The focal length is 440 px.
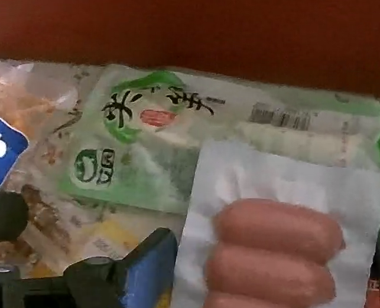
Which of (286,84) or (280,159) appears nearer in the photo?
(280,159)

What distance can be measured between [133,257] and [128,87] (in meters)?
0.105

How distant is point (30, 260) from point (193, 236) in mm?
76

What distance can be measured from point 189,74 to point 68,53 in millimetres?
68

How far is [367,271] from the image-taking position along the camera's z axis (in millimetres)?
129

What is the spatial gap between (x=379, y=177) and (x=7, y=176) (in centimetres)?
13.8

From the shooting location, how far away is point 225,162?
14.6cm

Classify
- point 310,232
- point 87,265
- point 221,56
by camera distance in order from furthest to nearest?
point 221,56
point 310,232
point 87,265

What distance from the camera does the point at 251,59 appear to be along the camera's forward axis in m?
0.185

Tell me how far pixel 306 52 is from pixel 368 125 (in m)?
0.040

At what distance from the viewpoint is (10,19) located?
0.207 metres

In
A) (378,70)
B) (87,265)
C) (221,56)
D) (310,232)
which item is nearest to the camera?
(87,265)

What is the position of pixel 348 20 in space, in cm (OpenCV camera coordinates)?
(5.7, -5.0, 15.1)

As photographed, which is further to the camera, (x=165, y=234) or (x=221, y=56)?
(x=221, y=56)

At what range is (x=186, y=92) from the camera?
7.61 inches

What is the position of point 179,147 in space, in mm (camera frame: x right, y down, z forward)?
(-4, -3, 176)

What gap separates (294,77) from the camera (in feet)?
0.614

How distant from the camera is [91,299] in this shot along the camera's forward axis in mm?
82

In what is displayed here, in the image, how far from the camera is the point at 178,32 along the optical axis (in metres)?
0.184

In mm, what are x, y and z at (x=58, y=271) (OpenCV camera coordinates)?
(-54, 47, 168)

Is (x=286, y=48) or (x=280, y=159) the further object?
(x=286, y=48)

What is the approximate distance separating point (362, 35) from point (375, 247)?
0.081 meters

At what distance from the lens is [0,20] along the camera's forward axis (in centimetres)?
21.0
